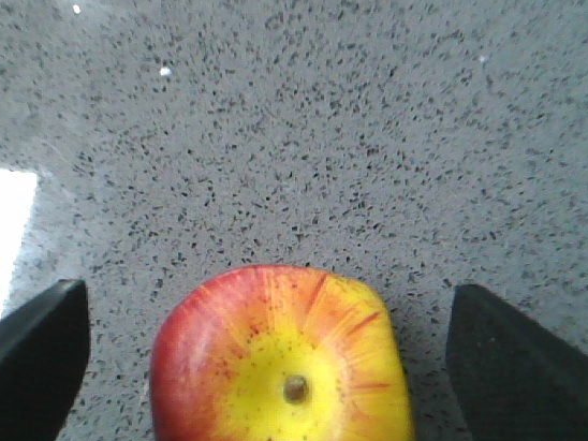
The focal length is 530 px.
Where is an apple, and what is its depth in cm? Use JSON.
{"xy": [276, 365], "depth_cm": 12.5}
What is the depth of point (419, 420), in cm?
17.8
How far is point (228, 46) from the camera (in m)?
0.225
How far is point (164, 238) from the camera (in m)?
0.196
